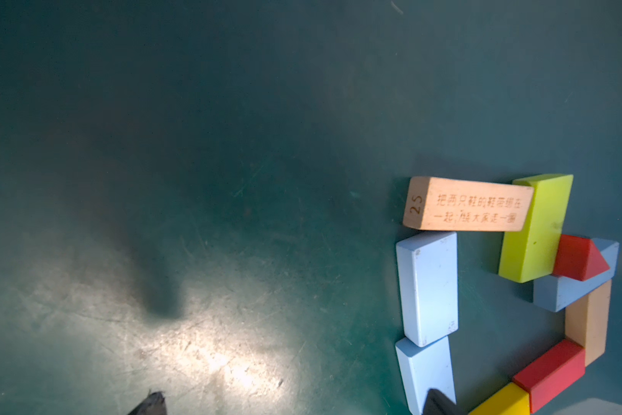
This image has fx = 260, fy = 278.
**To move the heart onto the spot of the tan bar located at <468, 205> by the shortest path, which way does it go in the image, left or right?**
left

**From the camera's view, does putting your hand on the left side of the tan bar located at <468, 205> and pushing move the tan bar located at <468, 205> toward the heart?**
yes

**Would the NumPy slice img[:, :img.shape[1] // 2] include the lime green bar located at <536, 227>?**
no

**Which way does the red triangle travel if it's shoved outward, away from the photo's middle, right or left?**
right

**In top-left-origin pixel coordinates, is the y of the lime green bar located at <536, 227> minus the y of the heart negative or positive?**
negative

**Suppose the picture is drawn on a screen starting at its top row. Which shows up first, the heart or the tan bar located at <468, 205>?**
the tan bar

